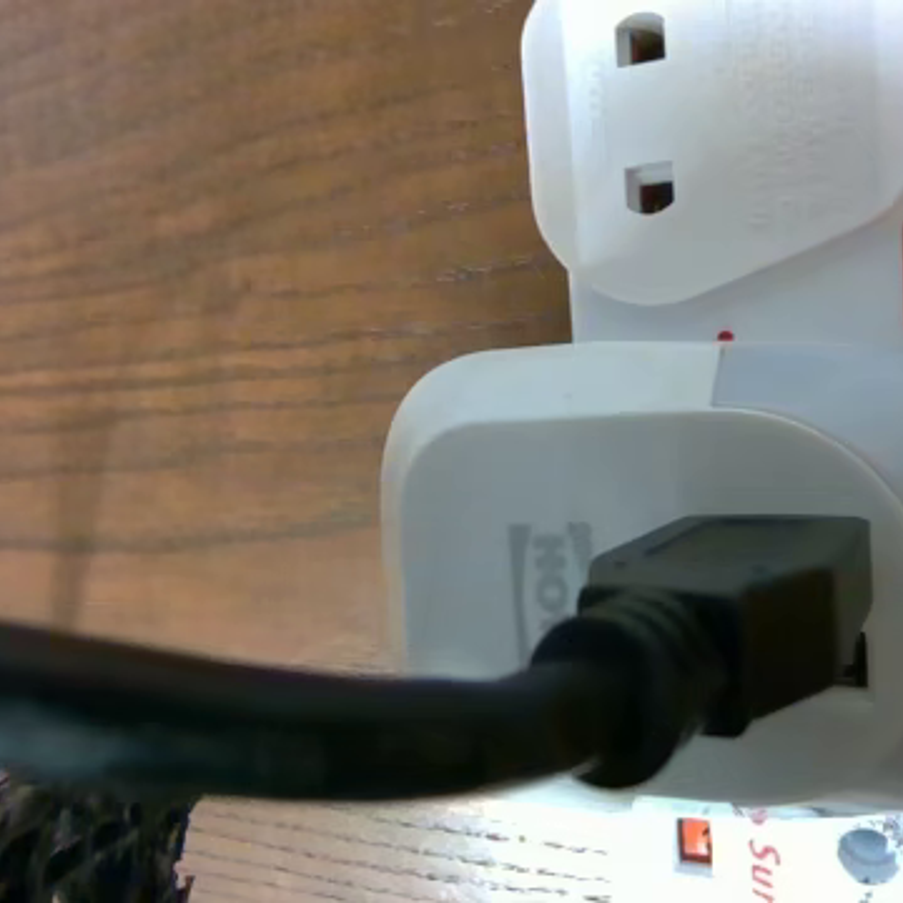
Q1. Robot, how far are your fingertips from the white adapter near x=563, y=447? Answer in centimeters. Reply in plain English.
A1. Around 3.9 cm to the white adapter near x=563, y=447.

